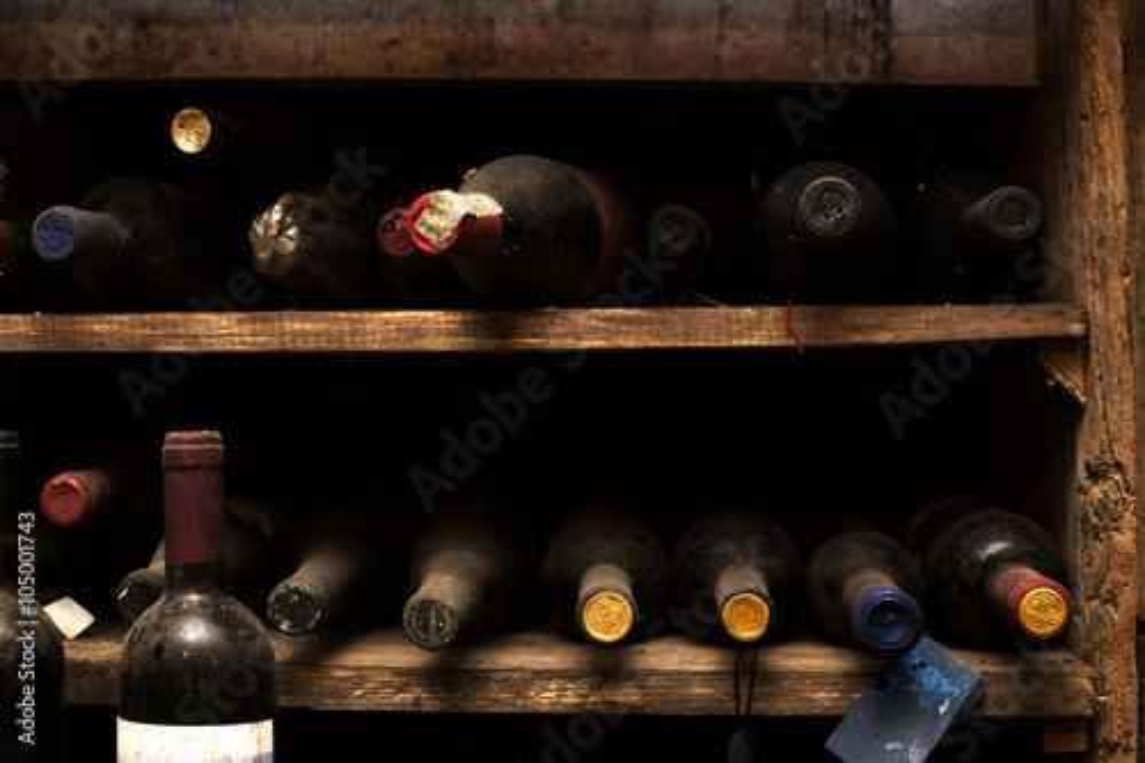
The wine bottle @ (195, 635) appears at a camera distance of 701 millimeters.
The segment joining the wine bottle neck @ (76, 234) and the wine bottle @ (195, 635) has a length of 242 millimeters.
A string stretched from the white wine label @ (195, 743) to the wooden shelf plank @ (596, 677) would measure 229 millimeters.
